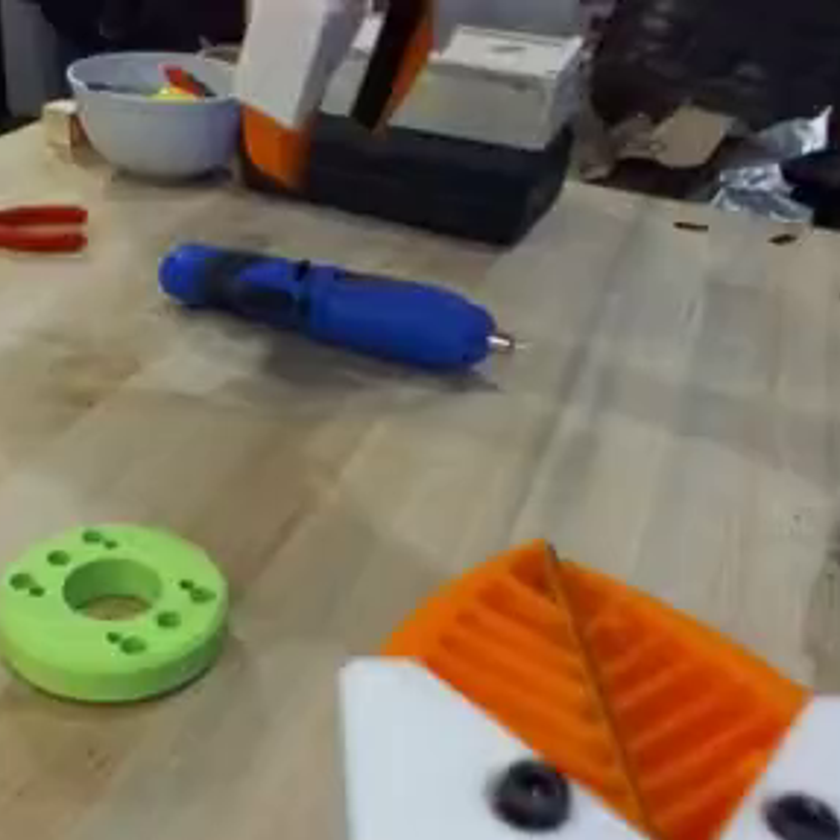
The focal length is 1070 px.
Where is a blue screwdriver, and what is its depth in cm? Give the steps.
Position in the image: (411, 323)
Endpoints: (158, 273), (514, 344)
Size in pixels = sqrt((514 - 158)^2 + (344 - 273)^2) = 363 px
Actual size: about 21.9 cm
Distance from the camera = focal length * actual size / size in pixels = 1070 * 21.9 / 363 = 64.6 cm
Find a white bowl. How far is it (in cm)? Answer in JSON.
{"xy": [165, 141], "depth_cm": 81.6}
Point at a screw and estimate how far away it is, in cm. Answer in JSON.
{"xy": [542, 806], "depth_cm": 10.6}
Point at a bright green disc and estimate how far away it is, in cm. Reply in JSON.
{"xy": [112, 589], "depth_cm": 42.9}
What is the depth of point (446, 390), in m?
0.603
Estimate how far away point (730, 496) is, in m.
0.535
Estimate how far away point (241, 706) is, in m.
0.392
